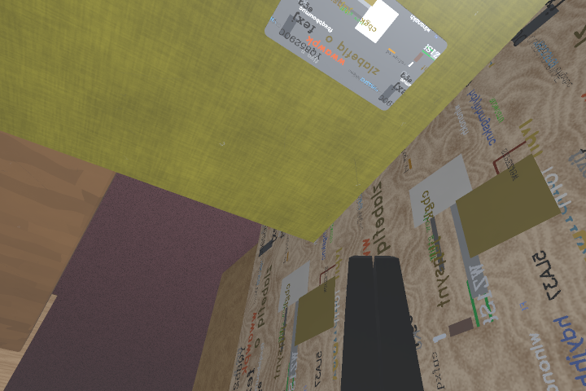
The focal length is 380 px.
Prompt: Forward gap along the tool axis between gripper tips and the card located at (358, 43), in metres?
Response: 0.136 metres.

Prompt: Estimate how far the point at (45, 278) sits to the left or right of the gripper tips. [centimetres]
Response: 32.5 centimetres to the left.

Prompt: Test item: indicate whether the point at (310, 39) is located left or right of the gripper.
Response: Left.

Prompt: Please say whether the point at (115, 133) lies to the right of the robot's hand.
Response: No.

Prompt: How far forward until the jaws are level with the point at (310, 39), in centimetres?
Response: 13.7 centimetres.

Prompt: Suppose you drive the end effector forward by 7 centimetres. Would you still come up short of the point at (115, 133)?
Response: Yes.

